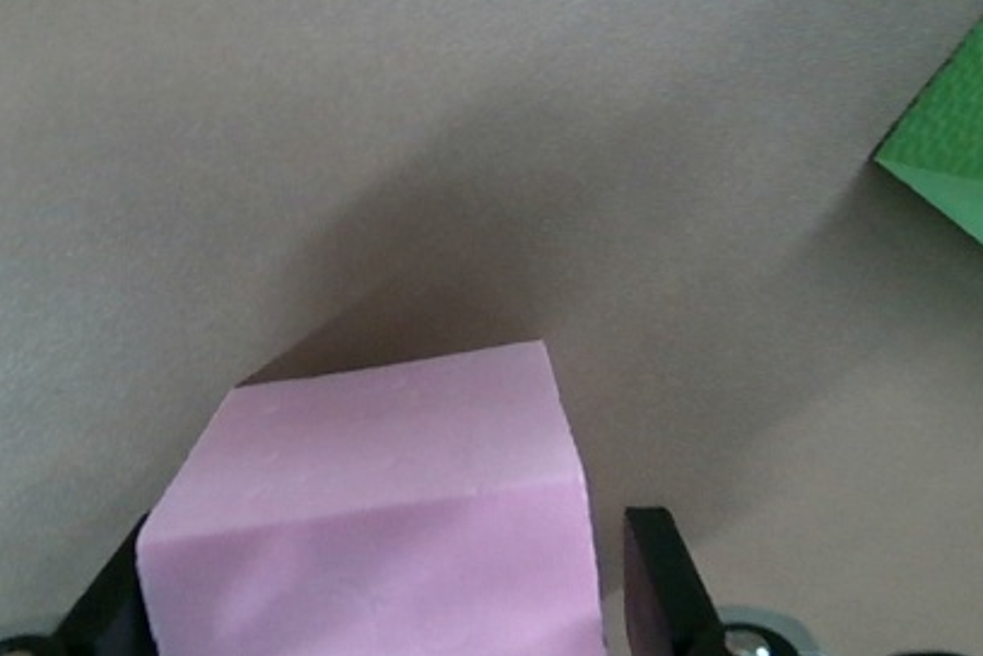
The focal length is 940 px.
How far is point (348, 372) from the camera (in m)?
0.179
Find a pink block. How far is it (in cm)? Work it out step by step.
Pixel: (369, 565)
Edges: (151, 613), (593, 554)
Apparent size = √((593 − 151)² + (613 − 554)²) = 446 px
Physical size ≈ 5.8 cm
Distance = focal length × physical size / apparent size = 940 × 5.8 / 446 = 12.2 cm
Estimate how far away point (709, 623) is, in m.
0.115
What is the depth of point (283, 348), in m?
0.180
